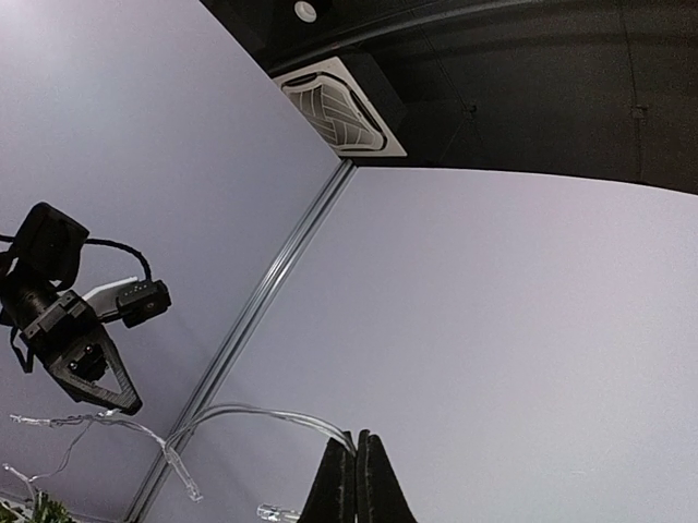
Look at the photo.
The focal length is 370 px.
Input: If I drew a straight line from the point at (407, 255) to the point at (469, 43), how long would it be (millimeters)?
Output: 2403 mm
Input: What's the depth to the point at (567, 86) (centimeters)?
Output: 209.4 cm
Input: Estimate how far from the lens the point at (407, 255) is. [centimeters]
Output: 58.4 cm
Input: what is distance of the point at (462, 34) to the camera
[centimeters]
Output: 222.4 cm
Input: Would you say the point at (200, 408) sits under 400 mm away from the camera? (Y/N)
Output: N
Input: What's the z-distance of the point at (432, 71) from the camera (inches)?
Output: 104.9 in
